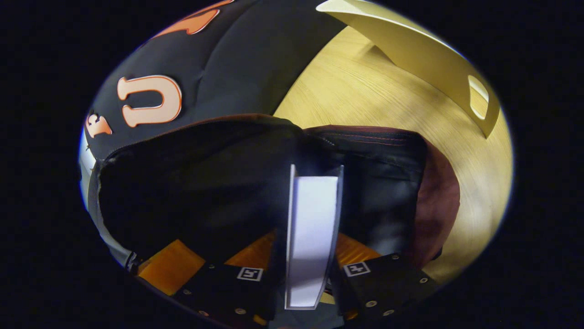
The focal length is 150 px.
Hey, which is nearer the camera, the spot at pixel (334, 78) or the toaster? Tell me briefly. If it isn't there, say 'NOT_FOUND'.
NOT_FOUND

